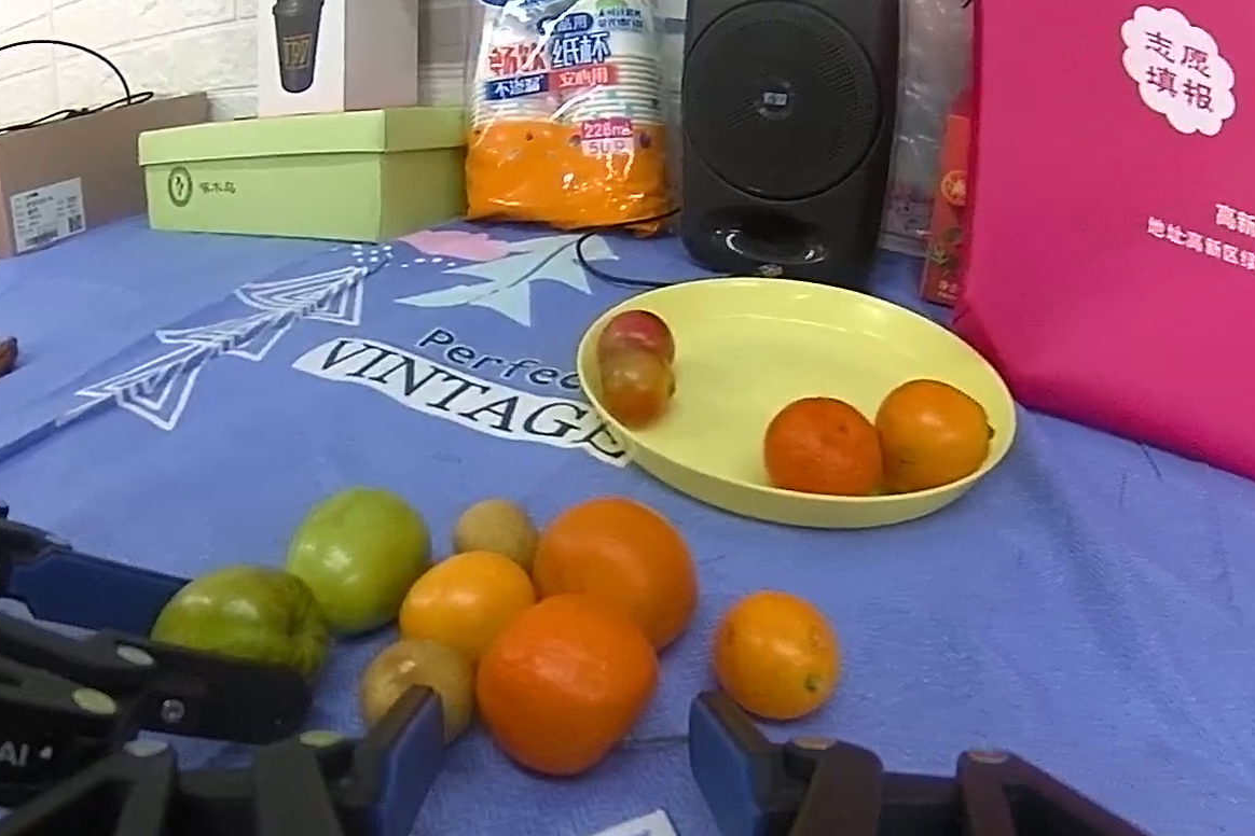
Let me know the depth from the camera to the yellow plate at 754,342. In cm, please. approx. 37.7 centimeters
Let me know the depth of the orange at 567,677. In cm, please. approx. 16.4 centimeters
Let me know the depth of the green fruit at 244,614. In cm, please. approx. 17.3 centimeters
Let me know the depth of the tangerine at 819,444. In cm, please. approx. 25.4 centimeters
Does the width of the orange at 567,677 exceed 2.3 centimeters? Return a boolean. true
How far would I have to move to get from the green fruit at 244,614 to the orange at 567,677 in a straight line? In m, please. approx. 0.075 meters
